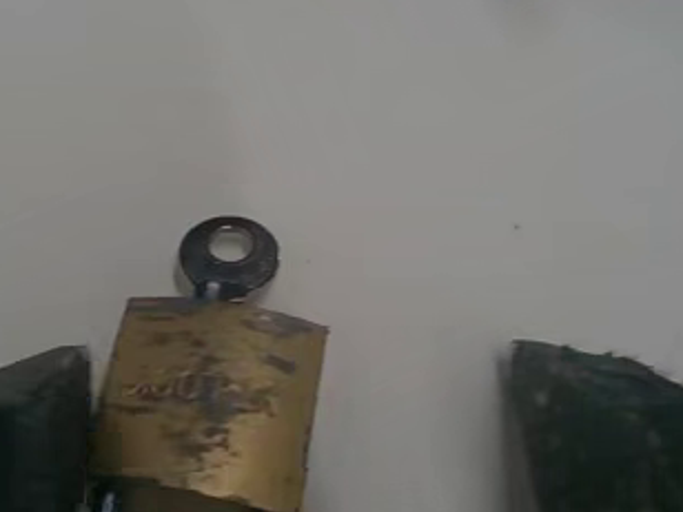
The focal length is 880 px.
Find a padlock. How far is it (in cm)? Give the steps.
Position in the image: (211, 380)
Edges: (93, 440), (304, 472)
Apparent span = sqrt((304 - 93)^2 + (472 - 440)^2) = 213 px
True span: about 2.3 cm
Distance = focal length * true span / apparent span = 880 * 2.3 / 213 = 9.5 cm
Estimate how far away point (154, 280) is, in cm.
11.5
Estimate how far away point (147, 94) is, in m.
0.13
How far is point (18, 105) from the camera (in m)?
0.13
